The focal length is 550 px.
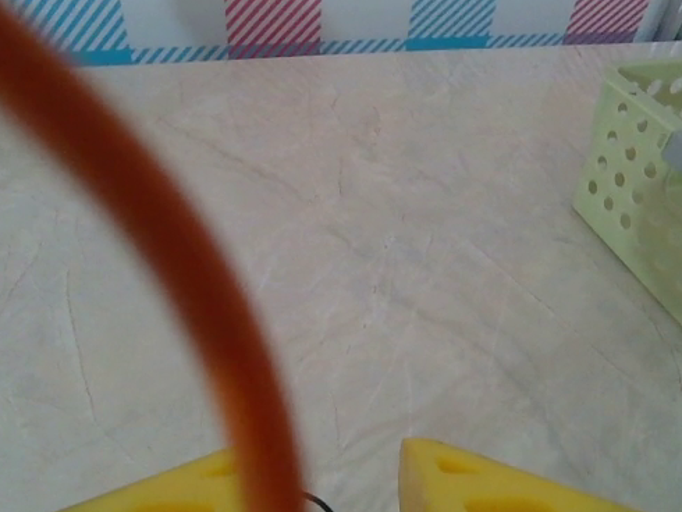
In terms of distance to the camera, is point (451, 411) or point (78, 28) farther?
point (78, 28)

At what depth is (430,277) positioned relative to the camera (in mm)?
273

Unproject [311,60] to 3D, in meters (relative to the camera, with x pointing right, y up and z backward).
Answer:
(-0.025, 0.162, -0.454)

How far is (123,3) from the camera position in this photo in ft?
1.496

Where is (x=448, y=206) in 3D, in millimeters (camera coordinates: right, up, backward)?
(62, 29, -318)

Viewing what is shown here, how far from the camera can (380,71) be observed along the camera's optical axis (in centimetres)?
44.6

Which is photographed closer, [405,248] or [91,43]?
[405,248]

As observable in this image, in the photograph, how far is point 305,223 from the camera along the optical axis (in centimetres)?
29.8

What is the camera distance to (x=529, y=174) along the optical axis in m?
0.346

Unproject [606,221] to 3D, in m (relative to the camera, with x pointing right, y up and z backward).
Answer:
(0.141, 0.018, -0.292)

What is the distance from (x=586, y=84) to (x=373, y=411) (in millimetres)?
363

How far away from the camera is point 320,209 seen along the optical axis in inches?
12.15

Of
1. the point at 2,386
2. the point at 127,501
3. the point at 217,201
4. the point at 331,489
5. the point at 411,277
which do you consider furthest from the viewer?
the point at 217,201

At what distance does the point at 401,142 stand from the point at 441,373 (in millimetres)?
184

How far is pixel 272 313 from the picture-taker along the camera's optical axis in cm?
25.0

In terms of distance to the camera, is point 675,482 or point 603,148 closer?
point 675,482

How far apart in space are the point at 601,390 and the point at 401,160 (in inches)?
7.19

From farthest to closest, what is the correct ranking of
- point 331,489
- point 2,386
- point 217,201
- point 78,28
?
point 78,28 → point 217,201 → point 2,386 → point 331,489

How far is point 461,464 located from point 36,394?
19.2 centimetres

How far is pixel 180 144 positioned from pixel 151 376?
17.9cm

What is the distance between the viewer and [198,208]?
0.995 feet

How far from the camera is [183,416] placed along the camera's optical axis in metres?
0.209

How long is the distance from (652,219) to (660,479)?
0.390ft
